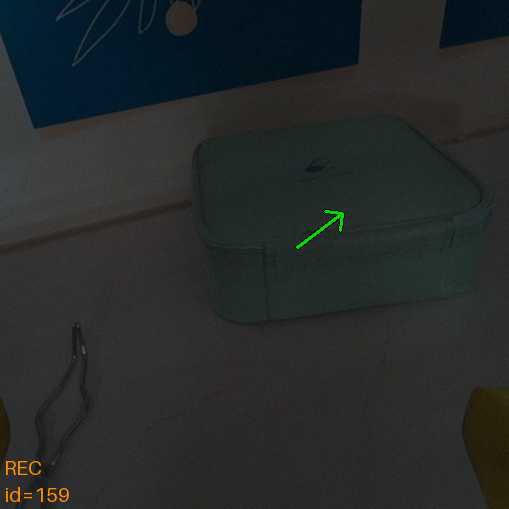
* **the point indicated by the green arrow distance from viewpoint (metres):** 0.379
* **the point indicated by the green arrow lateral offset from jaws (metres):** 0.092 to the right
